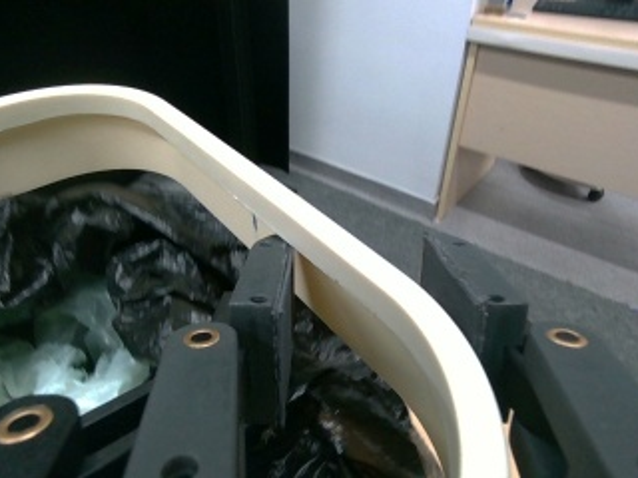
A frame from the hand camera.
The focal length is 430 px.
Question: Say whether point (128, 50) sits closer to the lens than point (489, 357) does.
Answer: No

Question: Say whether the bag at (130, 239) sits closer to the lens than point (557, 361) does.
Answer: No

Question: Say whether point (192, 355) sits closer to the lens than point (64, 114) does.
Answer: Yes

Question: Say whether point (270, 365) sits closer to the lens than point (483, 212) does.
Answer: Yes

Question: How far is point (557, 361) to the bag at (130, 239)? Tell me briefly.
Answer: Roughly 11.2 cm.

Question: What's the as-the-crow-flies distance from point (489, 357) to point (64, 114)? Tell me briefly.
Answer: About 12.8 cm.

